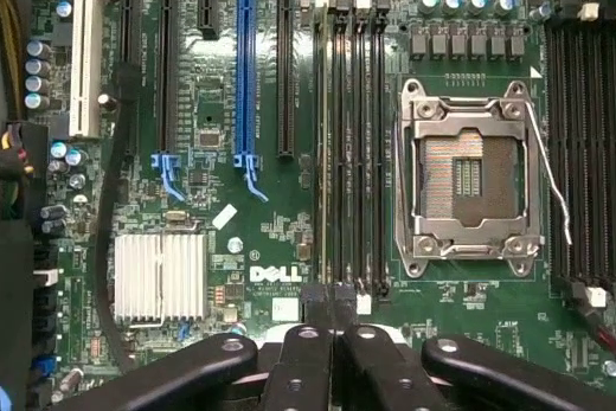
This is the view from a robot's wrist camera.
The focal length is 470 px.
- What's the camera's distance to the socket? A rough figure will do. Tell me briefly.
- Estimated at 244 millimeters.
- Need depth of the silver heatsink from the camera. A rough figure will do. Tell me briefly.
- 235 millimeters from the camera.
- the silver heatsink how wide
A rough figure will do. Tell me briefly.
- Just about 45 millimeters.
